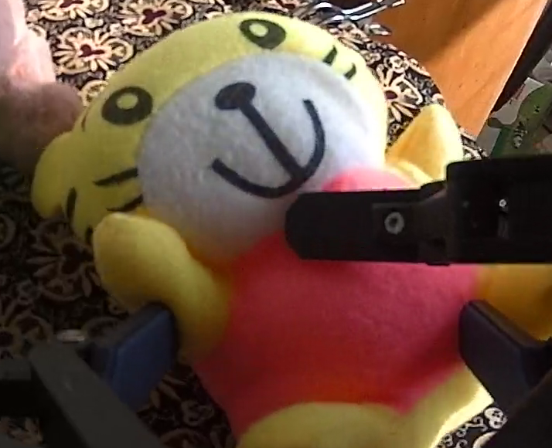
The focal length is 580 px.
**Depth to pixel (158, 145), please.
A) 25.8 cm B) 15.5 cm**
B

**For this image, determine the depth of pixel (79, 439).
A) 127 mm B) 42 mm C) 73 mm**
C

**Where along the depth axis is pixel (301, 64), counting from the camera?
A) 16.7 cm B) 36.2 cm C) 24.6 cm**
A

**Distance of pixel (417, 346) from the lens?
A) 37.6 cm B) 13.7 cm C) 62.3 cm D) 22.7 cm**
B

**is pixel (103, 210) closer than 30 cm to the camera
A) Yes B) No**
A

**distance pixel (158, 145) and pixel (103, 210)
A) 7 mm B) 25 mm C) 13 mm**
B

